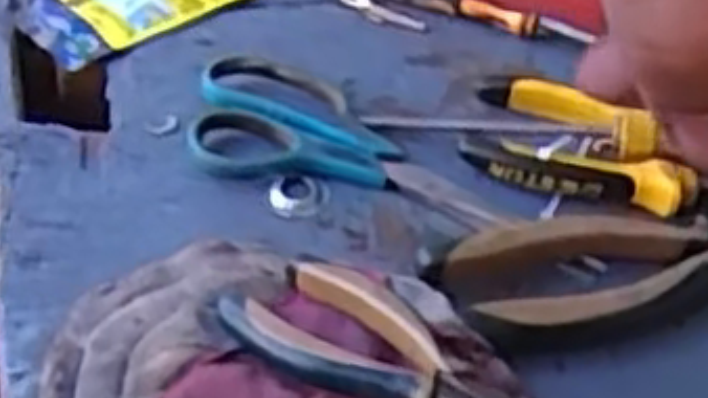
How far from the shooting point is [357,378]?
509 millimetres

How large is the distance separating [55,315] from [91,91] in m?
0.186

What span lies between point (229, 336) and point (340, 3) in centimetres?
25.8

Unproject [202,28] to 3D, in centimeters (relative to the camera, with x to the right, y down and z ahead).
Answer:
(-7.8, -8.7, 71.3)

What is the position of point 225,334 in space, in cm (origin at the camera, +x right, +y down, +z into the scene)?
(-5.1, 5.3, 54.4)

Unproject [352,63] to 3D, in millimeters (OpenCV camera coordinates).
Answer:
(-1, -68, 705)

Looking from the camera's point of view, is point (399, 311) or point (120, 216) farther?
point (120, 216)

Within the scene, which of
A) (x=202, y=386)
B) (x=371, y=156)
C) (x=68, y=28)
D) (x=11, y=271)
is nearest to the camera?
(x=202, y=386)

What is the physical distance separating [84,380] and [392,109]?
227 millimetres

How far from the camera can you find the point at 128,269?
578 mm

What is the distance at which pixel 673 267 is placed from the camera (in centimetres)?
59.7

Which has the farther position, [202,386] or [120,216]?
[120,216]

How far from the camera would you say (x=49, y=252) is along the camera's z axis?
58.8 centimetres

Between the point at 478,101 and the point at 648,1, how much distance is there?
1.641ft

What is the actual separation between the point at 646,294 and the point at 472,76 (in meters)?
0.171

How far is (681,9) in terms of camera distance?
190 mm

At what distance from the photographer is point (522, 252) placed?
600mm

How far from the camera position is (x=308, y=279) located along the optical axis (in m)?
0.562

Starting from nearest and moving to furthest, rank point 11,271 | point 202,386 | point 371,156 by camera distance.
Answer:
point 202,386 < point 11,271 < point 371,156

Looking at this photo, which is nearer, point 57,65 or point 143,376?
point 143,376

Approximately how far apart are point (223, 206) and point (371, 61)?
136mm

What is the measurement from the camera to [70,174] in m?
0.632

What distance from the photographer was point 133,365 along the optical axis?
53.0cm
